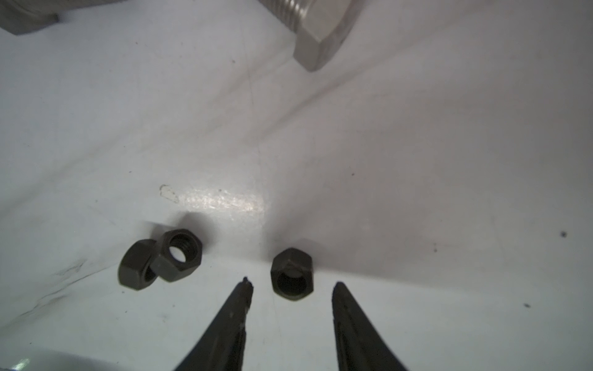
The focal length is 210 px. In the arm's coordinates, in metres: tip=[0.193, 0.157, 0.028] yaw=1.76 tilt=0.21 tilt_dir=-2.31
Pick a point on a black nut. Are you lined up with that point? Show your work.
Black nut: pixel (291, 272)
Spot straight below the gripper: (289, 276)
Error right in the image ≈ 0.001 m
Error up in the image ≈ 0.001 m
Image right, in the arm's axes = (cos(yaw), sin(yaw)) = (cos(1.76), sin(1.76)) = (-0.188, 0.982)
Image up, in the arm's axes = (-sin(yaw), cos(yaw)) = (-0.982, -0.188)
Move = error right * image right + error up * image up = 0.001 * (-0.188, 0.982) + 0.001 * (-0.982, -0.188) = (-0.001, 0.001) m
New position = tip + move = (0.193, 0.157) + (-0.001, 0.001) = (0.192, 0.158) m
Distance to move = sqrt((-0.001)^2 + 0.001^2) = 0.001 m
Lined up (within 0.02 m)? 0.001 < 0.02, so yes
